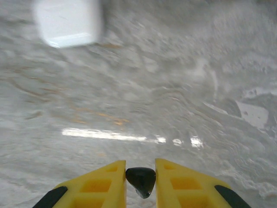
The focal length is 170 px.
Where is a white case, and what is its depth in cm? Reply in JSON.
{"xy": [68, 22], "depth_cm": 14.2}
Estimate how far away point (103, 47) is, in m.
0.165
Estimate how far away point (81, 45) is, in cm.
16.7
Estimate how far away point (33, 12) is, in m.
0.165
